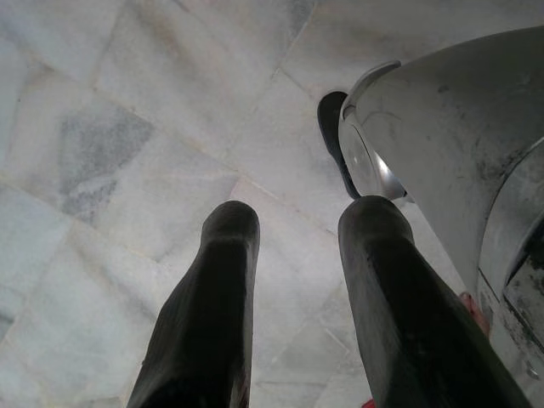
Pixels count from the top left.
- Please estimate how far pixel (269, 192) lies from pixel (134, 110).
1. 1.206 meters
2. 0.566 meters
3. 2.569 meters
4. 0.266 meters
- 4.
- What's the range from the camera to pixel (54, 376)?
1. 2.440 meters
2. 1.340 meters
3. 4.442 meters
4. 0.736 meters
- 4.
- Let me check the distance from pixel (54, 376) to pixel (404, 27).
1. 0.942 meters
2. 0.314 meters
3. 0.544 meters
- 1.
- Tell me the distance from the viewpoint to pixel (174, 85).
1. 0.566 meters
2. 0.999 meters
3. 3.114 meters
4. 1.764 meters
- 1.
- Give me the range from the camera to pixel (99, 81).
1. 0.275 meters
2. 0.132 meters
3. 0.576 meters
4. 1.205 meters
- 3.
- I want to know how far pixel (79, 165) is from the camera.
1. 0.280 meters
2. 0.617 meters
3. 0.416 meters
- 2.
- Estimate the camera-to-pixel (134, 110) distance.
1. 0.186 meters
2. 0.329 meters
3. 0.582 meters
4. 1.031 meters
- 3.
